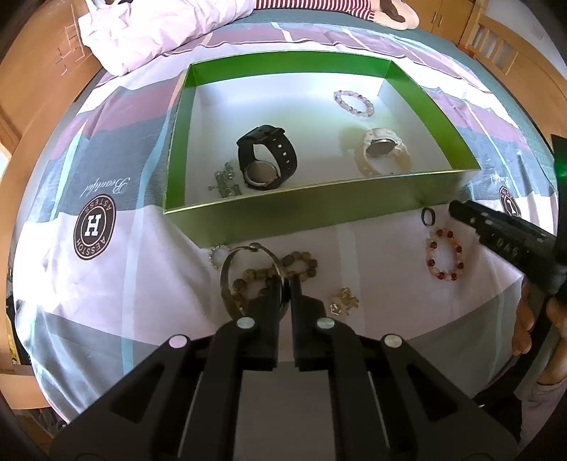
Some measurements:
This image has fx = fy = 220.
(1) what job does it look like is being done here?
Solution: putting jewelry into a box
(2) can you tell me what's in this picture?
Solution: a gripper and a hand-held gripper tool are over a bed with striped bedding, where watches and bracelets lie in and around an open box.
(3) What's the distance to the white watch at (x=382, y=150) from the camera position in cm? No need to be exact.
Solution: about 21 cm
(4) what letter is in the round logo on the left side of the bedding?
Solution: an h
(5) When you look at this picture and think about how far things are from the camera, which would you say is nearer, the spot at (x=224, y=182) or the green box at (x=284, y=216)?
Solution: the green box
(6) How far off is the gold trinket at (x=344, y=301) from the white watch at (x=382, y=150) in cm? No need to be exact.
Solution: about 16 cm
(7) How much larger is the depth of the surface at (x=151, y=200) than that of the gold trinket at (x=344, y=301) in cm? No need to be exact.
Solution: about 3 cm
